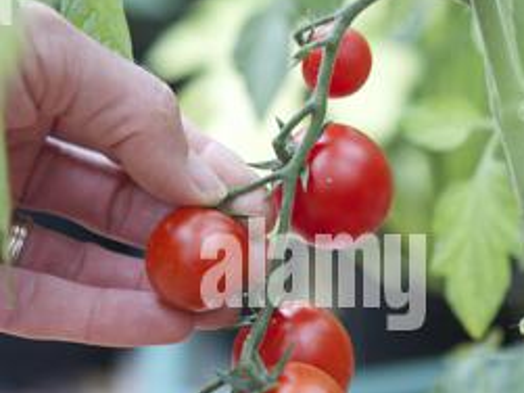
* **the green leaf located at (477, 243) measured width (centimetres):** 2.6
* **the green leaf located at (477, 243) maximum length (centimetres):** 5.4
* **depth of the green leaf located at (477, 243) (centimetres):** 63.5
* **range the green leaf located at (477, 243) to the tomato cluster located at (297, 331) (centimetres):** 15.4
